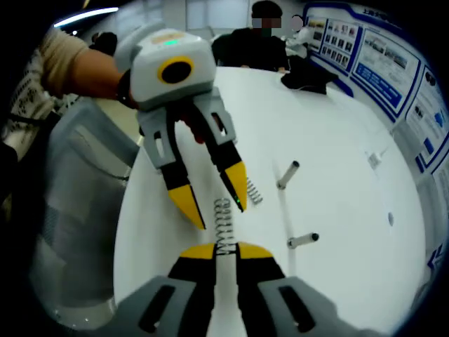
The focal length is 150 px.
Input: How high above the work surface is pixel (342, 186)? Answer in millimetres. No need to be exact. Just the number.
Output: 0
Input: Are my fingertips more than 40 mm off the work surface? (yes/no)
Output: Yes
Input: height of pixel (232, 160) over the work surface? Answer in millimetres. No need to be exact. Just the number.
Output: 87
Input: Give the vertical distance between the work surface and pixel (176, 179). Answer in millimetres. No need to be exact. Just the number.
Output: 85
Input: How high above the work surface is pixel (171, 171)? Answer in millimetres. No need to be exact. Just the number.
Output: 90
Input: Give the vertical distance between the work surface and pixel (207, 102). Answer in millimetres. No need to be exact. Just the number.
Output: 118
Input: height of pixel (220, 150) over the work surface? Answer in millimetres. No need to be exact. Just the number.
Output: 93
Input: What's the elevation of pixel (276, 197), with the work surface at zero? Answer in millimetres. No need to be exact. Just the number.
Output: 0
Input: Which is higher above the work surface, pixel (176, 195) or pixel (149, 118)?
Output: pixel (149, 118)
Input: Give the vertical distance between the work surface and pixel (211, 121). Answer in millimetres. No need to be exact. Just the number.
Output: 107
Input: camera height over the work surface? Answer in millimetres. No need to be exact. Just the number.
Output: 194
